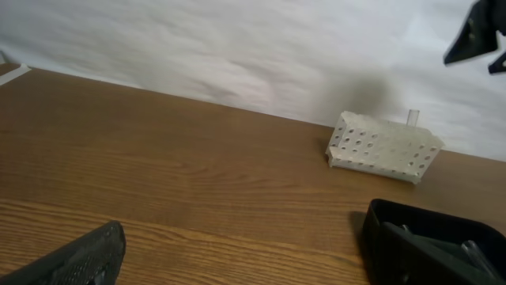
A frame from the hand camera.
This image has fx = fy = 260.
What size is the white perforated plastic rack at (383, 147) along its longest edge?
[a] 10.3 cm
[b] 18.2 cm
Answer:
b
What width must the gripper clear to close on the white perforated plastic rack at (383, 147)?
[a] 5.7 cm
[b] 1.8 cm
[c] 10.2 cm
[d] 3.2 cm
Answer:
c
